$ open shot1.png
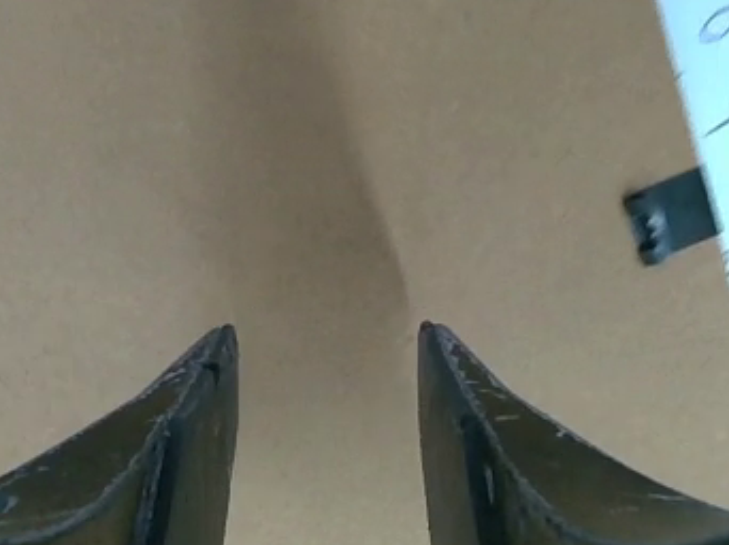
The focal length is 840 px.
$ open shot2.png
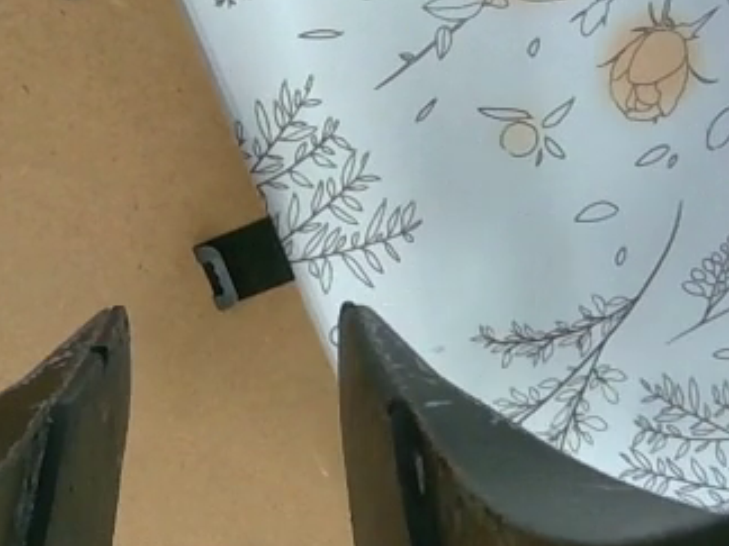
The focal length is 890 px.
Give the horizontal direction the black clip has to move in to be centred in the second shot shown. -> right
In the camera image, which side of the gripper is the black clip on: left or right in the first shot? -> right
